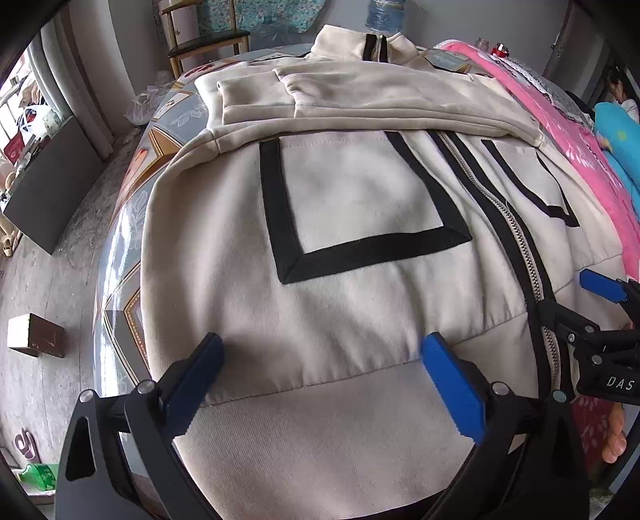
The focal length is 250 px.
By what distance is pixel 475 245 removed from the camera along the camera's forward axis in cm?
12.6

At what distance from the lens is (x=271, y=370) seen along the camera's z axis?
9.7 centimetres

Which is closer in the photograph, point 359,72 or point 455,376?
point 455,376

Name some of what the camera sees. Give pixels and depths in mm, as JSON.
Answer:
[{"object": "patterned tabletop", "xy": [120, 248], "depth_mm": 137}, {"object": "cream jacket", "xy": [360, 304], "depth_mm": 110}]

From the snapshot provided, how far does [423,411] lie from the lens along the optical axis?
0.306 ft

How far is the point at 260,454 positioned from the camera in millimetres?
82

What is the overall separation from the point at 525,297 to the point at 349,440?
130mm

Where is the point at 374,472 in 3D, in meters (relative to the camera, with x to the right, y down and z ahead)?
(0.025, 0.095, 0.084)

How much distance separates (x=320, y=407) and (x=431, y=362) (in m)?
0.052

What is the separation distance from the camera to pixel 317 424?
89mm

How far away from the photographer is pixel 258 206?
13.9cm

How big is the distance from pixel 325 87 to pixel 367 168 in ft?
0.422

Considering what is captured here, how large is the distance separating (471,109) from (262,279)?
0.276 m

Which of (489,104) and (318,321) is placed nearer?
(318,321)

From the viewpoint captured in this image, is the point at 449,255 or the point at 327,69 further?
the point at 327,69

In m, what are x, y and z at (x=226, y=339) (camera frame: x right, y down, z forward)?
(-0.044, 0.032, 0.105)

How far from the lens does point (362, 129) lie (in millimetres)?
182

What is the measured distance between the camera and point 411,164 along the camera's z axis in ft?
0.523
